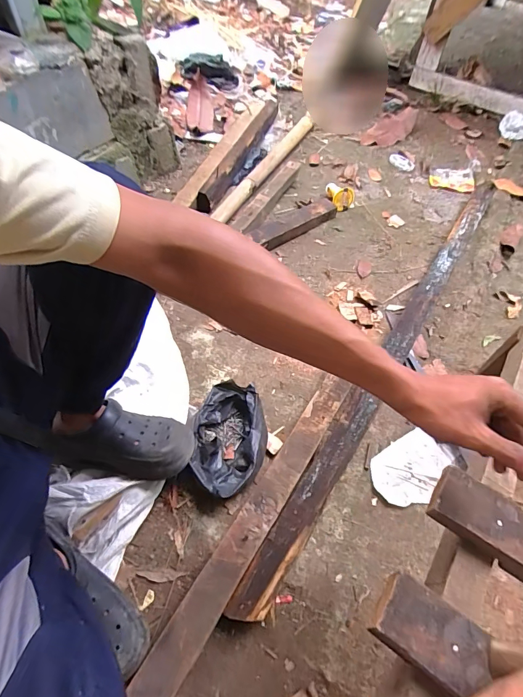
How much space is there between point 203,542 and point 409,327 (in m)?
0.659

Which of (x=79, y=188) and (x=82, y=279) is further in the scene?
(x=82, y=279)

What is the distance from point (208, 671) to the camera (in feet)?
1.851

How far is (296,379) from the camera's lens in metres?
0.862

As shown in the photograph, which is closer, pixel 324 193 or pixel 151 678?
pixel 151 678

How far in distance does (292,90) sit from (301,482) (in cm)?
166.5

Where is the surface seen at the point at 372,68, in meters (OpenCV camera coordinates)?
(0.655, -1.655, 2.244)

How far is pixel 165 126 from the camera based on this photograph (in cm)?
118.3

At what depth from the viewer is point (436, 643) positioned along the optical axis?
34.5cm

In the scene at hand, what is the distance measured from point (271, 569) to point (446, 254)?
3.062 feet

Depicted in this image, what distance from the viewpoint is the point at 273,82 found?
5.458 ft

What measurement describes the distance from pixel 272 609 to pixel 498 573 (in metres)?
0.403

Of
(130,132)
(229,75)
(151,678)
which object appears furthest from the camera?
(229,75)

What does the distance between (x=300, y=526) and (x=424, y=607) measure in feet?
0.986

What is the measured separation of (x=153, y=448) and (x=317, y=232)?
839 mm

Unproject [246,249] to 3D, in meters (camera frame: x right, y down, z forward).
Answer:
(-0.012, -0.079, 0.304)

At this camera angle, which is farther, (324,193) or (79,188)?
(324,193)

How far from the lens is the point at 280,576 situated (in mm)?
601

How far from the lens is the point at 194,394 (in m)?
0.814

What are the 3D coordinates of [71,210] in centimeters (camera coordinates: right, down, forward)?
(-11.9, -8.6, 23.7)

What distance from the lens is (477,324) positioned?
1002 mm

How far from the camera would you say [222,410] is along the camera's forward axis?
0.782 meters

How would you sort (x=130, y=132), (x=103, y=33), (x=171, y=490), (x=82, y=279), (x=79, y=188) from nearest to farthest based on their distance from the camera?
1. (x=79, y=188)
2. (x=82, y=279)
3. (x=171, y=490)
4. (x=103, y=33)
5. (x=130, y=132)
